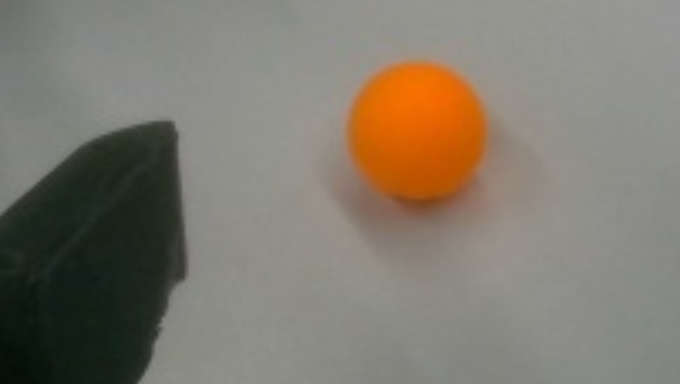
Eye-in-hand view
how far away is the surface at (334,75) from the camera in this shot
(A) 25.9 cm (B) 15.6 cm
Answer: A
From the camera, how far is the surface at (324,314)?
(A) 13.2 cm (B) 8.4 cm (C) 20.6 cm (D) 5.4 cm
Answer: C
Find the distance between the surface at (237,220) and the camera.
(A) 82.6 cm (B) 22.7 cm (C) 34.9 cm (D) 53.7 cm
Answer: B
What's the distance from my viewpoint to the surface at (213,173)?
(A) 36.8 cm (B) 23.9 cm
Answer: B
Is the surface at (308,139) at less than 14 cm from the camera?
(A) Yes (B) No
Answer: B
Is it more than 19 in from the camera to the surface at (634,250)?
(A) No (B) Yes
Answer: A
